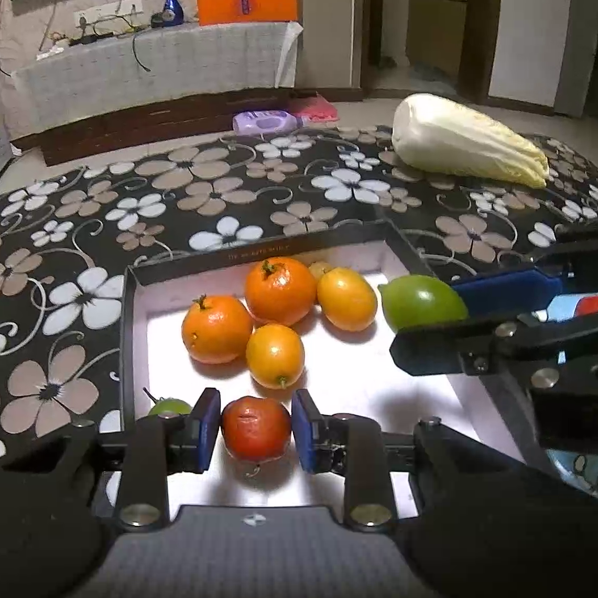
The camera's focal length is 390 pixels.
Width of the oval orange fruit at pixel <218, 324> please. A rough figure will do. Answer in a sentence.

Width-wise, the oval orange fruit at pixel <218, 324> comes in at 4 centimetres.

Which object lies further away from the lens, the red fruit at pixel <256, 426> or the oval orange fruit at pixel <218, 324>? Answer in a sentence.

Between the red fruit at pixel <256, 426> and the oval orange fruit at pixel <218, 324>, the greater distance from the camera belongs to the oval orange fruit.

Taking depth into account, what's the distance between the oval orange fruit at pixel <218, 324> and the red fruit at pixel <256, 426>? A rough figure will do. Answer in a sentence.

The distance of the oval orange fruit at pixel <218, 324> from the red fruit at pixel <256, 426> is about 7 centimetres.

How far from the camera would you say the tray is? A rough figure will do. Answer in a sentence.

From where the picture was taken, the tray is about 21 centimetres away.

